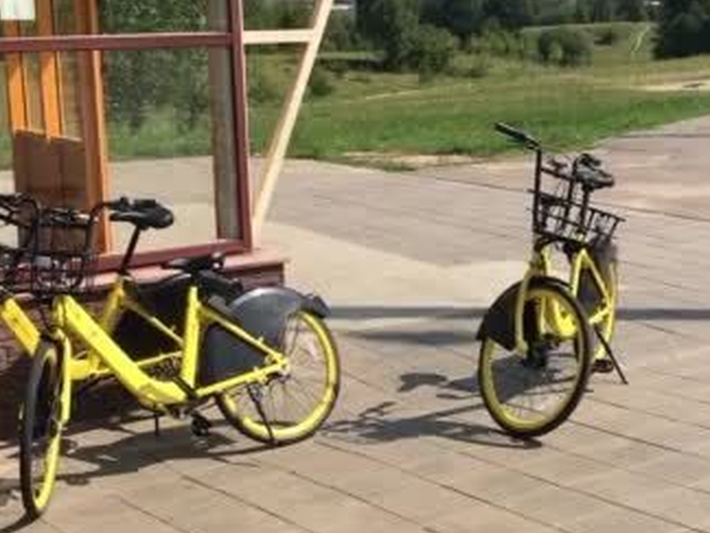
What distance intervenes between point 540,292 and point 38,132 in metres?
2.88

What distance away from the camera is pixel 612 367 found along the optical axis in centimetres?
590

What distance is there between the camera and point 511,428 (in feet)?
17.4

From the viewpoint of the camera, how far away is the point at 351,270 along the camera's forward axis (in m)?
9.07

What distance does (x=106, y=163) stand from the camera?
660 cm

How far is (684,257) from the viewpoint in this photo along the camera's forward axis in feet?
30.6

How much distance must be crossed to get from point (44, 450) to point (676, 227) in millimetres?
7273

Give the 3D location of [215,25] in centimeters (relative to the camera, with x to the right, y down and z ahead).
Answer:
(-65, -112, 598)

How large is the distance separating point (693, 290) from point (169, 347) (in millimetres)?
4140

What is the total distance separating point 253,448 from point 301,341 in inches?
20.6

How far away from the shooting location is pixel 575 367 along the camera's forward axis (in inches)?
210

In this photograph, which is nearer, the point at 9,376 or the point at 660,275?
the point at 9,376

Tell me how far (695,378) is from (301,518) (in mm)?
2495

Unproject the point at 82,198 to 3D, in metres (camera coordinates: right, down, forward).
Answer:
(-1.41, -0.35, 6.65)

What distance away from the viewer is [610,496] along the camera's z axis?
15.1 feet

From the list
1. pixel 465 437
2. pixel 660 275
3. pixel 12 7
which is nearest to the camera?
pixel 465 437

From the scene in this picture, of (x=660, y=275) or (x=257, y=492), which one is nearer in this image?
(x=257, y=492)

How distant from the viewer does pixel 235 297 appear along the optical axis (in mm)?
5343

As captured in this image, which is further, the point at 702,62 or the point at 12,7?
the point at 702,62

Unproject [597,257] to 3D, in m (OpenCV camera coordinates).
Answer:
(1.10, -0.04, 5.80)

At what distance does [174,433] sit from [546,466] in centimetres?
160

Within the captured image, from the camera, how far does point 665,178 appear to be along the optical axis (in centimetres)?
1388

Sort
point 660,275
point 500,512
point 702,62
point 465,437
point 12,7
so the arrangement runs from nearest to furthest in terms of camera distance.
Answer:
1. point 500,512
2. point 465,437
3. point 12,7
4. point 660,275
5. point 702,62
